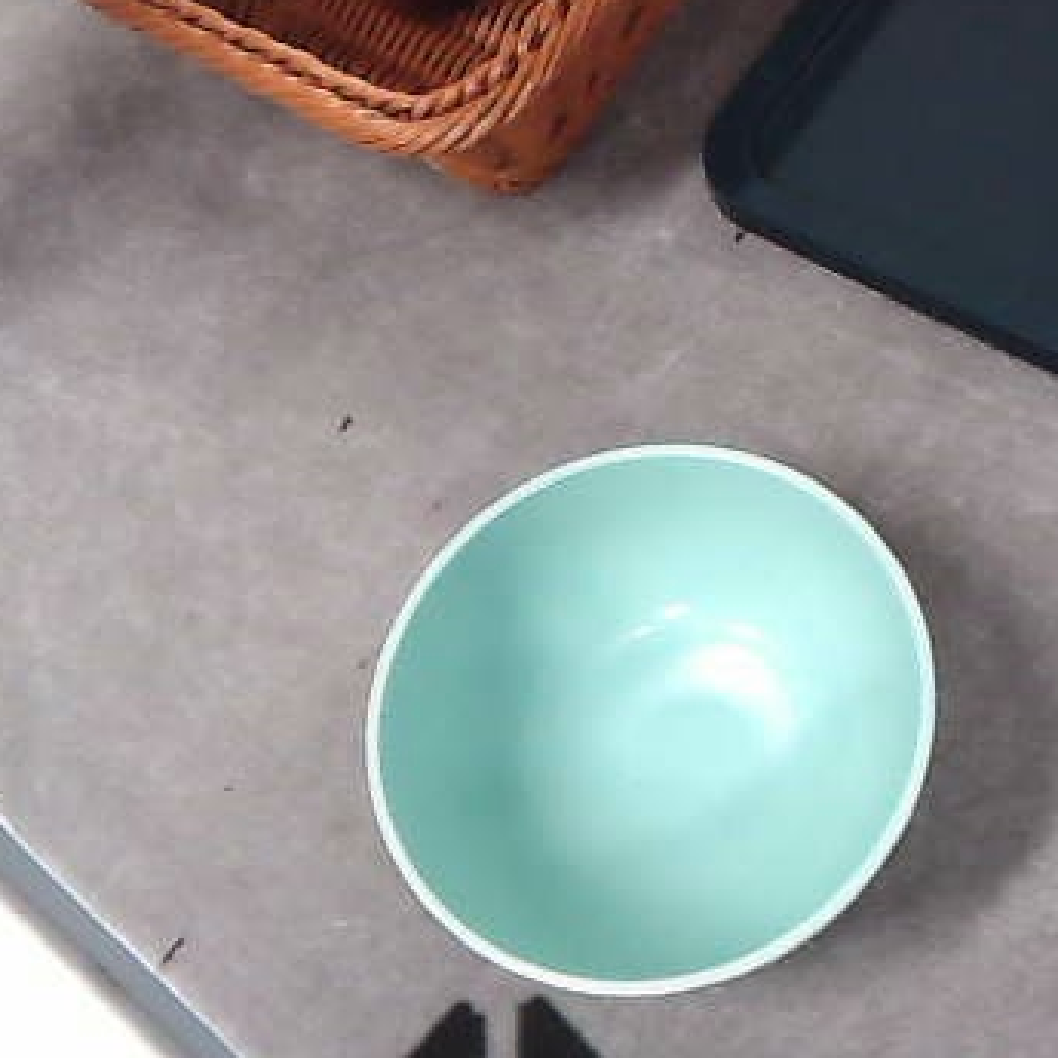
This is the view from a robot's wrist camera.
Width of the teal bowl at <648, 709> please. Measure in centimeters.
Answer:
about 12.3 cm
